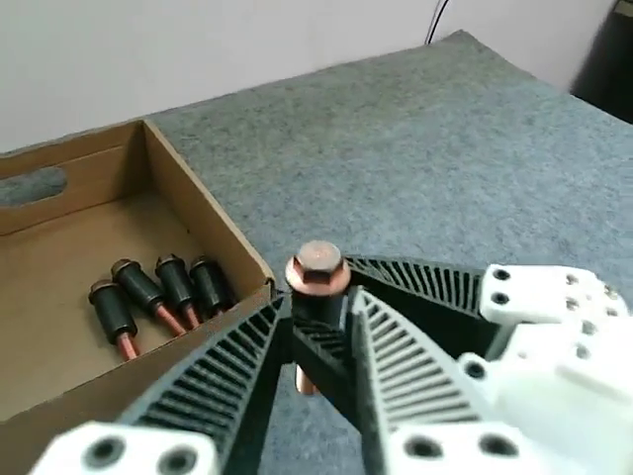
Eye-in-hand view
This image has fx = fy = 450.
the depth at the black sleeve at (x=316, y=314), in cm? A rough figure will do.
14 centimeters.
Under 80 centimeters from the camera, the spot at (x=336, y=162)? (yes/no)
Yes.
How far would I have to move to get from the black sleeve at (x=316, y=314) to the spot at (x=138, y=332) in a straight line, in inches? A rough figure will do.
7 inches.
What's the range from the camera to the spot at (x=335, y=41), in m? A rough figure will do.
0.55 meters.
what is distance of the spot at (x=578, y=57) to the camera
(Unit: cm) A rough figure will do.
98 centimeters.
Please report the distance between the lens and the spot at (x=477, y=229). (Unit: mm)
391 millimeters.
